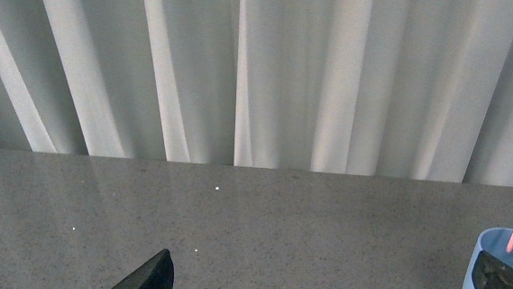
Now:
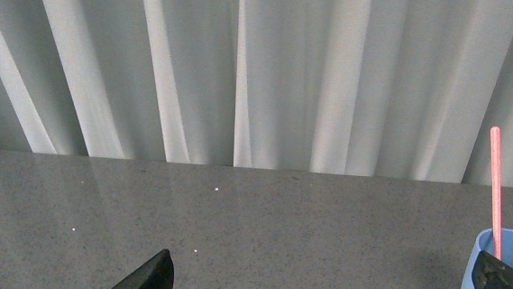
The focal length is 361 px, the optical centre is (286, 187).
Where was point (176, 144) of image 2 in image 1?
[176, 143]
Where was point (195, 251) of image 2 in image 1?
[195, 250]
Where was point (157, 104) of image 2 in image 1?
[157, 103]
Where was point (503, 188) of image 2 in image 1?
[504, 188]
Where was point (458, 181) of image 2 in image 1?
[459, 181]
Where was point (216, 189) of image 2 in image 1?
[217, 188]
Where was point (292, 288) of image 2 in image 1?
[293, 288]
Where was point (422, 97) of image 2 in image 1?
[423, 97]
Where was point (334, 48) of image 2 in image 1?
[335, 47]
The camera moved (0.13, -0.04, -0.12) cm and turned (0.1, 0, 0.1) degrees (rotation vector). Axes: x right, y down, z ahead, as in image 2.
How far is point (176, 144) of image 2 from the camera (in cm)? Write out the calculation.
In image 1: (176, 143)
Lens distortion: small
With the camera's turn undone = (176, 143) rotated by (-0.1, 0, -0.1) degrees = (176, 144)
Shift in x = 176 − 176 = 0 px, too small to triangulate
Depth ≈ 66.8 cm
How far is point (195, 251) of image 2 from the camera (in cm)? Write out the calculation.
In image 1: (195, 250)
Lens distortion: small
With the camera's turn undone = (195, 250) rotated by (-0.1, 0, -0.1) degrees = (195, 251)
Shift in x = 195 − 195 = 0 px, too small to triangulate
Depth ≈ 48.6 cm
